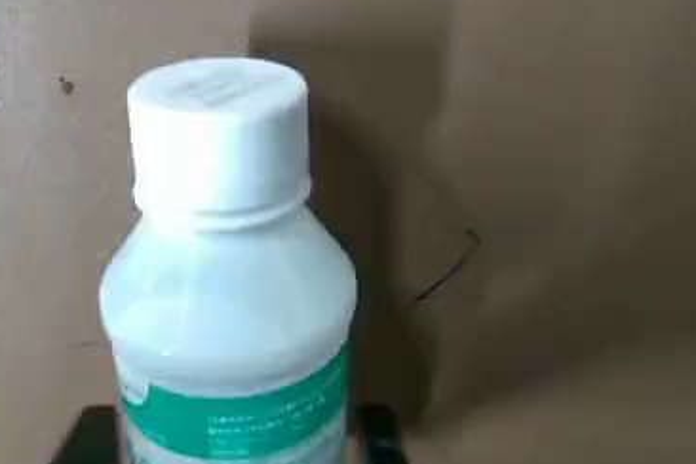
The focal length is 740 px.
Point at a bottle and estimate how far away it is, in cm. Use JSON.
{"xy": [227, 297], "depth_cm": 11.0}
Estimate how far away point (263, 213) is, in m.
0.110
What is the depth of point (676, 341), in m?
0.147
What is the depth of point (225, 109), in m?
0.105
